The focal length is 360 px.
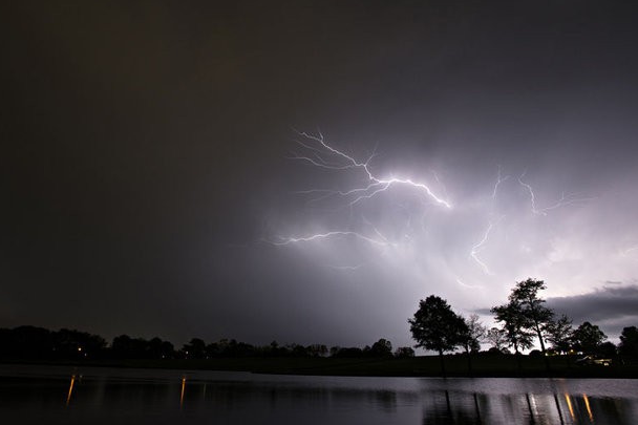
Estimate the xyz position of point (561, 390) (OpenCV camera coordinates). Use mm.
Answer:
(17682, 13047, 26496)

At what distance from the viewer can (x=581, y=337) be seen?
61.3m

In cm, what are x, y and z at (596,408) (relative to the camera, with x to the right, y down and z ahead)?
(1254, 890, 1647)

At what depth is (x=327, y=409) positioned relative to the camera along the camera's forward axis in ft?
56.0

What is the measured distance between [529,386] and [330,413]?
82.1 ft

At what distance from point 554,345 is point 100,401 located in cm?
5854

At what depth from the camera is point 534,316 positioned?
53.7 metres

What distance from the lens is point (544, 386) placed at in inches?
1233

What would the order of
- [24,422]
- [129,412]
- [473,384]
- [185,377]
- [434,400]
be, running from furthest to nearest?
[185,377] > [473,384] > [434,400] > [129,412] > [24,422]

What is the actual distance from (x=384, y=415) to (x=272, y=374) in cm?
6117

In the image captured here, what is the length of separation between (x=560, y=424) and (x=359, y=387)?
2340 centimetres

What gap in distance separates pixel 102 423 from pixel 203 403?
7586 mm

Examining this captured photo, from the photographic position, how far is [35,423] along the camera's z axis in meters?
11.8

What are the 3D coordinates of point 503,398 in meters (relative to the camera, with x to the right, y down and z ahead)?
(11.03, 11.18, 21.74)

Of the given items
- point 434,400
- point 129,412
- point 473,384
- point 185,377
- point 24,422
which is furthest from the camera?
point 185,377

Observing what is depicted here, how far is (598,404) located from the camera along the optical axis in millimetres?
18004

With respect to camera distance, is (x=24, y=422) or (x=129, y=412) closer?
(x=24, y=422)

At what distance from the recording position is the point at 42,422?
12009 mm

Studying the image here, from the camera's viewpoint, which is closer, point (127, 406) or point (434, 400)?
point (127, 406)

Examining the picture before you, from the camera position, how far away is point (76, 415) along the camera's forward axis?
45.2 feet

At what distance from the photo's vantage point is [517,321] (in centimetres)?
5482

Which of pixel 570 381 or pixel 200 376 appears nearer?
pixel 570 381

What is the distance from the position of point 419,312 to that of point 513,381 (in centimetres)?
2122
